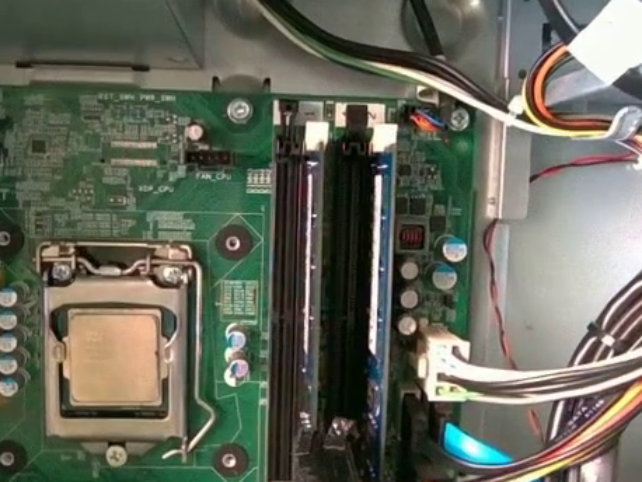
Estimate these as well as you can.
Report the depth value at the processor socket at 115,357.
~0.178 m
What's the distance to the point at 506,163 from the camera position?
~0.198 m
what depth is the point at 205,287 at
~0.185 m
Which is nearest the camera out of the point at 562,404 and the point at 404,294?
The point at 562,404
How far off is the point at 478,317 from whoever took this picture?
~0.204 m
Work out how far the point at 461,334 is from the camera's viewpoint.
~0.191 m
Give the 3D distance separating the point at 118,463 and the processor socket at 115,357.
~0.037 m
